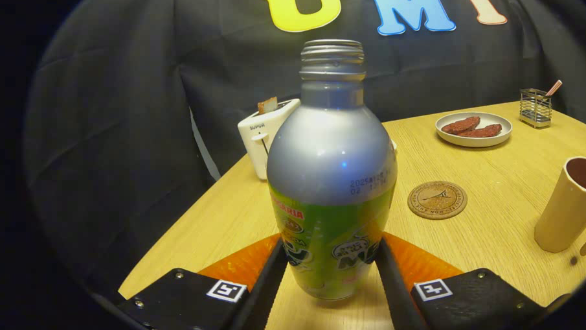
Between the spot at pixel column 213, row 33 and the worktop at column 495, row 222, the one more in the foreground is the worktop at column 495, row 222.
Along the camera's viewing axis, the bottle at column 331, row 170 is 8 cm out.
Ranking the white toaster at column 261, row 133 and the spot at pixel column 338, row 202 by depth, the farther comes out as the white toaster at column 261, row 133.
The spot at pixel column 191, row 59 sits 74 cm from the camera.
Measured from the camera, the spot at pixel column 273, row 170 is 9 cm away.
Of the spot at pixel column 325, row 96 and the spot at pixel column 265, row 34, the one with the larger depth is the spot at pixel column 265, row 34.
